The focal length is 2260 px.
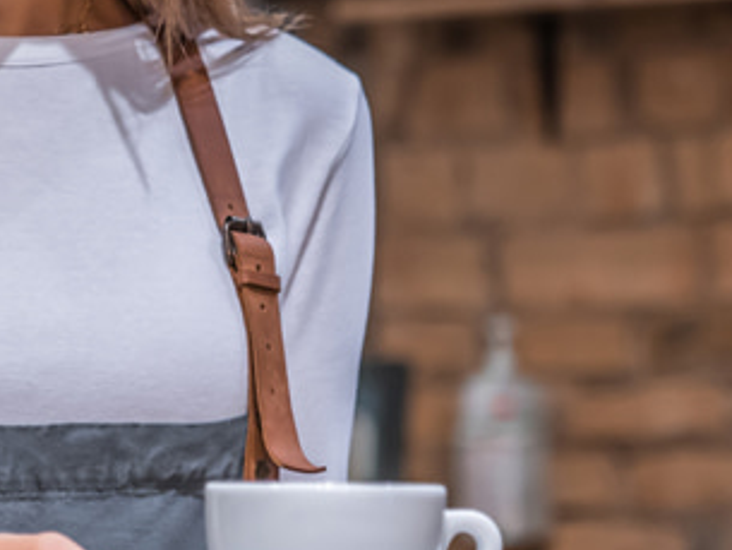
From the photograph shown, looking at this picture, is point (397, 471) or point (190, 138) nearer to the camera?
point (190, 138)

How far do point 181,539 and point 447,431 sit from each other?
8.26ft

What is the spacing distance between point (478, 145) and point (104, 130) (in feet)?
8.09

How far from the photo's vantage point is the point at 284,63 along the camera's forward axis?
4.17 feet

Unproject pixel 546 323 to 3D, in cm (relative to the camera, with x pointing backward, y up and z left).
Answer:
(-358, -8, -28)

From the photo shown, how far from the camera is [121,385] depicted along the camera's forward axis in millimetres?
1108

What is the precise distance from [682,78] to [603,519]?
691mm

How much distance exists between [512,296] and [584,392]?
0.20 m

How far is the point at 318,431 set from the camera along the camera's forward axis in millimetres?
1191

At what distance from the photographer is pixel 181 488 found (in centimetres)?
113

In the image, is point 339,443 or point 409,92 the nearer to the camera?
point 339,443

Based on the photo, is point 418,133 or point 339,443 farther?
point 418,133

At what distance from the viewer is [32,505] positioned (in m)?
1.09

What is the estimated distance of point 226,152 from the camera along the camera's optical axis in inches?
47.6

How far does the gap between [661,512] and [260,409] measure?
242cm

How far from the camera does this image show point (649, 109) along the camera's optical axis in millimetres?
3536

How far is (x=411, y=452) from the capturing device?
362cm

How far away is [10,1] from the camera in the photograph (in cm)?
121

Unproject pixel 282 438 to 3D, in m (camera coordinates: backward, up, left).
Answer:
(-1.15, -0.08, 0.04)

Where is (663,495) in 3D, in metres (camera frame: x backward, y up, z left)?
(-3.49, -0.34, -0.46)

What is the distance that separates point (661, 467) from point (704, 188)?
1.42 ft
